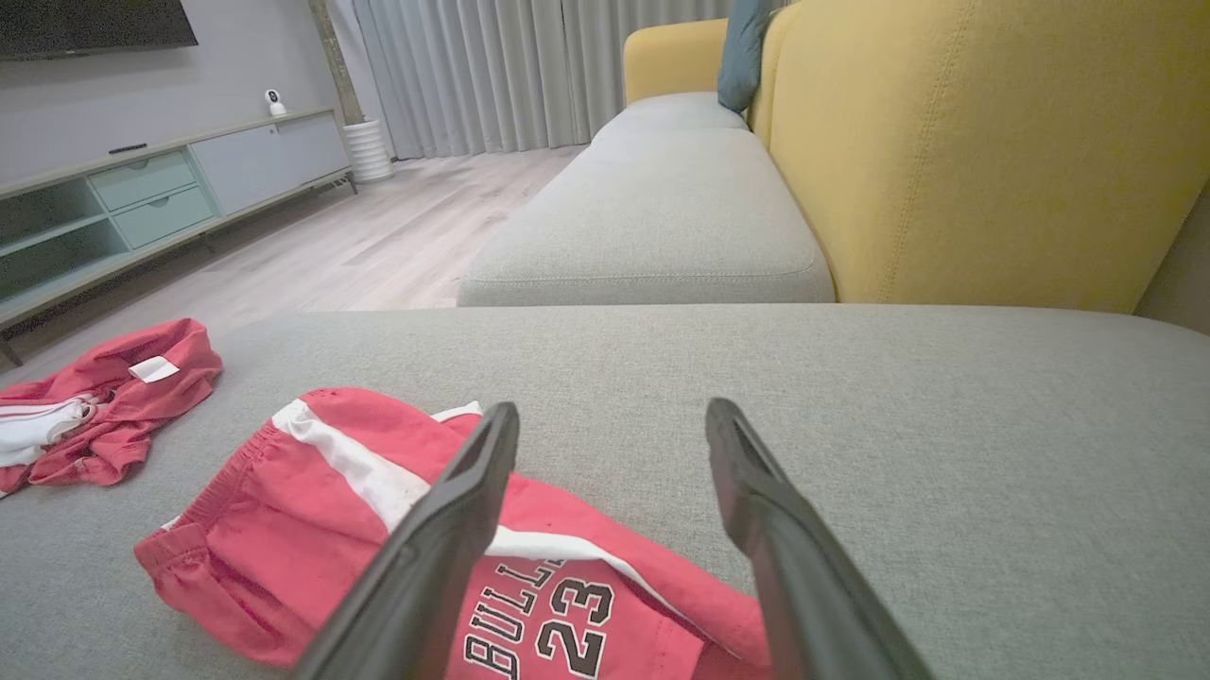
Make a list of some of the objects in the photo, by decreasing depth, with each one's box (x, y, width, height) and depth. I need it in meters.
gray curtain: [354, 0, 380, 158], 3.531 m
white ribbed plant pot: [343, 120, 50, 63], 3.170 m
teal cushion: [717, 0, 55, 113], 1.606 m
yellow and gray sofa: [458, 0, 752, 312], 0.425 m
red garment: [0, 319, 222, 175], 0.342 m
red garment: [135, 389, 634, 291], 0.249 m

